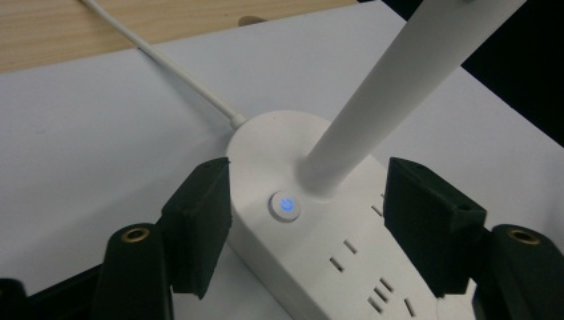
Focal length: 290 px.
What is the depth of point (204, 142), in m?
0.18
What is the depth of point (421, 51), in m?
0.09
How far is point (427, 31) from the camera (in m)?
0.09
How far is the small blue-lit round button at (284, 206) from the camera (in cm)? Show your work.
Actual span ≈ 1.5 cm
Endpoints: (273, 195), (295, 217)
Span in the image = √((295 - 273)² + (217 - 195)²) = 31 px
Depth = focal length · actual span / span in the image = 290 · 1.5 / 31 = 14.0 cm
